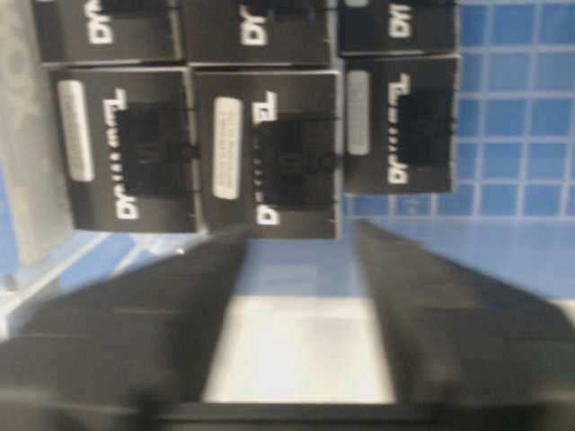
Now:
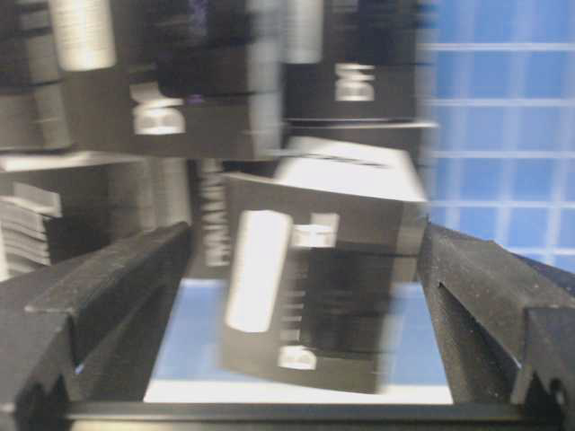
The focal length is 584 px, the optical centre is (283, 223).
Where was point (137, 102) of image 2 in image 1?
[242, 22]
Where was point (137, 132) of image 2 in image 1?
[240, 45]
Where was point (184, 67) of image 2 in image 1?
out of view
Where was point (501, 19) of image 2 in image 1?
out of view
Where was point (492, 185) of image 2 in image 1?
[518, 124]
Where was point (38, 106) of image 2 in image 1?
[168, 26]
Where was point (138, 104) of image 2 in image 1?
[243, 23]
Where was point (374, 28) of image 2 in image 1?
out of view
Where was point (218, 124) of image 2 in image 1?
[302, 37]
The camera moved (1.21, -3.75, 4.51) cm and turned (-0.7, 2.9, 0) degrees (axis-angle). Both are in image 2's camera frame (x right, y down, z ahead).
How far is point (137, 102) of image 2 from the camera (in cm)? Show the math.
Same point in image 1: (242, 22)
Lens distortion: small
Without the rotation = (242, 22) rotated by (0.7, -2.9, 0) degrees = (212, 13)
Shift in y = 13 - 102 = -89 px
Pixels from centre = 13 - 223 = -210 px
Depth = (focal length * move down - pixels from centre * move ahead) / shift = (584 * (-3.75) - (-210) * 4.51) / (-89) = (-2190 - (-947.1)) / (-89) = -1242.9 / (-89) = 14.0 cm
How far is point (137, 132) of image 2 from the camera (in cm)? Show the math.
Same point in image 1: (240, 45)
Lens distortion: small
Without the rotation = (240, 45) rotated by (0.7, -2.9, 0) degrees = (210, 36)
Shift in y = 36 - 132 = -96 px
Pixels from centre = 36 - 223 = -187 px
Depth = (focal length * move down - pixels from centre * move ahead) / shift = (584 * (-3.75) - (-187) * 4.51) / (-96) = (-2190 - (-843.37)) / (-96) = -1346.63 / (-96) = 14.0 cm
